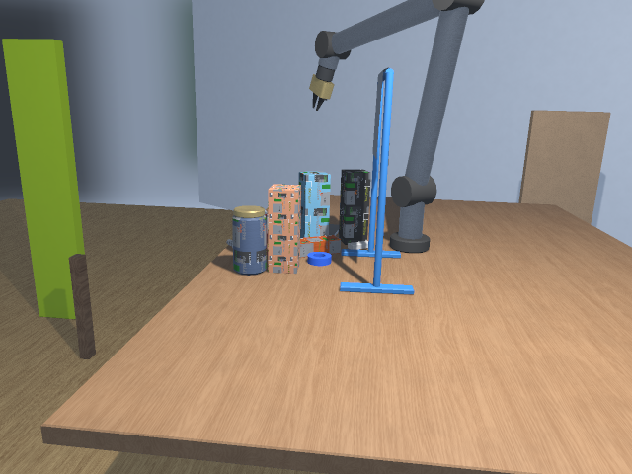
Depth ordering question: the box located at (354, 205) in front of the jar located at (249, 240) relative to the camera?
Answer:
No
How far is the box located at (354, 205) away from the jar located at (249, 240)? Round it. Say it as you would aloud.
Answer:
Thirty-nine centimetres
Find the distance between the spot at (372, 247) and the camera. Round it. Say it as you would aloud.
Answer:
One hundred thirty-two centimetres
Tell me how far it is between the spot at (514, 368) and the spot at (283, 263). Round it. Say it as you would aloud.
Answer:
Fifty-seven centimetres
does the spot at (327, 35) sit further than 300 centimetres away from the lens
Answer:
No
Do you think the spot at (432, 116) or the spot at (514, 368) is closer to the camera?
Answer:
The spot at (514, 368)
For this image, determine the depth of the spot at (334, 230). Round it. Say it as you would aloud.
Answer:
One hundred fifty-five centimetres
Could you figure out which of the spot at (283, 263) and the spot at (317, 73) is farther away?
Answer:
The spot at (317, 73)
